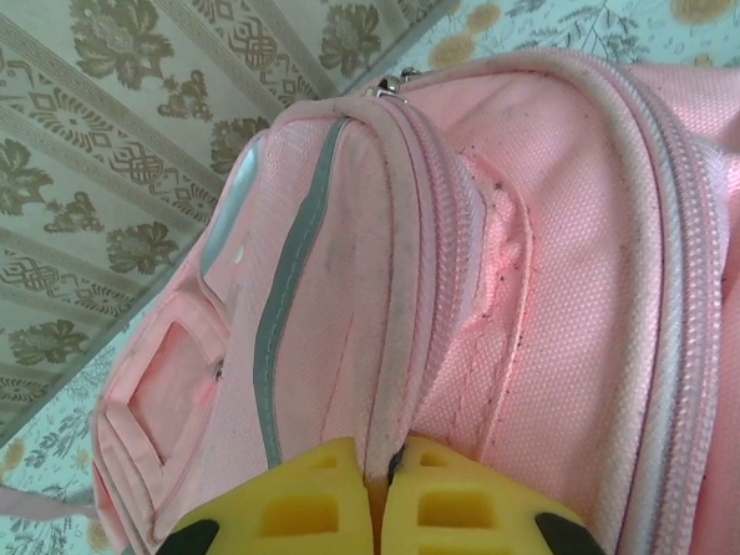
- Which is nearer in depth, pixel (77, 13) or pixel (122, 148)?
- pixel (77, 13)
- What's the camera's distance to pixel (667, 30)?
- roughly 34.2 cm
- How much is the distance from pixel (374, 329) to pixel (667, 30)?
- roughly 37.8 cm
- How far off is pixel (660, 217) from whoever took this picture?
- roughly 9.2 cm
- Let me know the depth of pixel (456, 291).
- roughly 8.8 cm
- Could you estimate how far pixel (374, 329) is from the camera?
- roughly 8.7 cm
